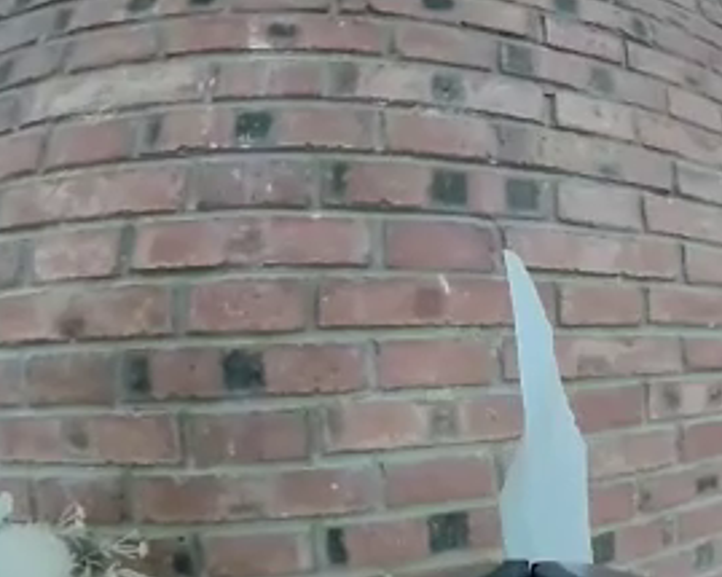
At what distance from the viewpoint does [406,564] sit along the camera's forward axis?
34.9cm

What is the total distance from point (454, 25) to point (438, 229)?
0.835ft

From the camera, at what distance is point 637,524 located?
1.127 ft

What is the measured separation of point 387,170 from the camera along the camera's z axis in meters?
0.41

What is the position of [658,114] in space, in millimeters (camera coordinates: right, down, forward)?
(366, -254, 431)

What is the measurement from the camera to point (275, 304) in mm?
393

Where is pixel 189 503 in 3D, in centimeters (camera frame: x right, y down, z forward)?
(-17.3, 19.0, 36.4)

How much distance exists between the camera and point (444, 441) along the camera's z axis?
0.37 metres

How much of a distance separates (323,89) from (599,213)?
1.066 ft

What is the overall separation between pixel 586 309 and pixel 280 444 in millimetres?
338

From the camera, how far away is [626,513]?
1.138ft

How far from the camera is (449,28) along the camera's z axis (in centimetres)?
44.3

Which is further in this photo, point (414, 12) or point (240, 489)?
point (414, 12)

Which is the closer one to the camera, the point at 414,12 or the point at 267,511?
the point at 267,511

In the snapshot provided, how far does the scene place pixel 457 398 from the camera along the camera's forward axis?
37.7 centimetres

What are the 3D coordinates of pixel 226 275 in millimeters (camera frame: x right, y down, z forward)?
(-124, -14, 399)

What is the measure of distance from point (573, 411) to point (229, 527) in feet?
1.20

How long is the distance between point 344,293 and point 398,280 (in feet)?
0.17

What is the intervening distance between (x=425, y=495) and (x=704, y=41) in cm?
77.3

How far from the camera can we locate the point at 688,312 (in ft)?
1.27
